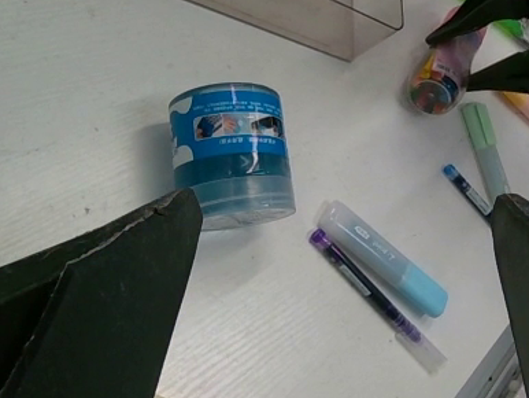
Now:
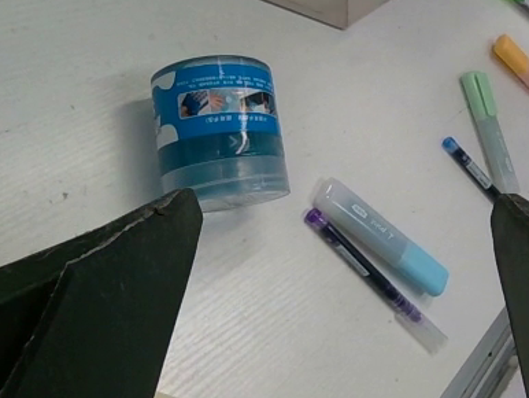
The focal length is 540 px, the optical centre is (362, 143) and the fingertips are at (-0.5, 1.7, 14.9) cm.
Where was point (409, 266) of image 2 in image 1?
[409, 287]
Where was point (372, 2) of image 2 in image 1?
[376, 36]
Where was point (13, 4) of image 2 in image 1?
[46, 35]
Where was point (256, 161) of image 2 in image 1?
[265, 180]
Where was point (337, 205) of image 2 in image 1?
[341, 226]
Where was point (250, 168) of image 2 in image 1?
[258, 186]
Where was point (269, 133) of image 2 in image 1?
[277, 155]
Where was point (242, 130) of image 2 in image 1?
[253, 151]
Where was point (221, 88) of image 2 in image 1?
[233, 112]
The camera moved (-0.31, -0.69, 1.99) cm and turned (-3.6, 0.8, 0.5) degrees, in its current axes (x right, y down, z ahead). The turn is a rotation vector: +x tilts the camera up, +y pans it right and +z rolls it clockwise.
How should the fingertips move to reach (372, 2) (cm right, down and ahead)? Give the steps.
Match in image 1: (376, 36)
Lens distortion: small
With the camera's turn undone = (376, 36) rotated by (3.6, -0.8, -0.5) degrees = (368, 0)
Shift in x = 368 - 372 = -4 px, too small to triangulate
Depth ≈ 37.9 cm
Right of the camera = (x - centre x) · depth / focal length = (372 - 362) · 37.9 / 540 = 0.7 cm
Down from the camera = (y - centre y) · depth / focal length = (2 - 143) · 37.9 / 540 = -9.9 cm
From the fingertips = (right, down, depth) - fingertips = (0.7, -9.9, 37.9) - (-0.5, 1.7, 14.9) = (1.2, -11.6, 23.0) cm
If I closed now, would that point be between the fingertips? no
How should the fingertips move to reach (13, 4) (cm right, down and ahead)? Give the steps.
Match in image 1: (46, 35)
Lens distortion: too large to triangulate
Depth ≈ 26.9 cm
Right of the camera ≈ -17.7 cm
Down from the camera ≈ -7.0 cm
From the fingertips = (right, down, depth) - fingertips = (-17.7, -7.0, 26.9) - (-0.5, 1.7, 14.9) = (-17.2, -8.7, 12.0) cm
If I closed now, would that point be between the fingertips? no
